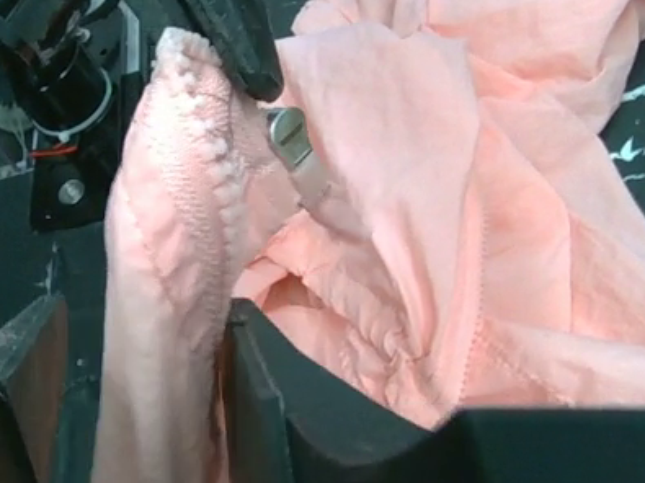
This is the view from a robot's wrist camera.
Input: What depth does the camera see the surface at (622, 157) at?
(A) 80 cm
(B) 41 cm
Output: B
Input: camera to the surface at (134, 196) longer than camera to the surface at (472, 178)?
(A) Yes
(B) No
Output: B
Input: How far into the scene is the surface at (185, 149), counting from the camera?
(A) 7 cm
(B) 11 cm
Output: B
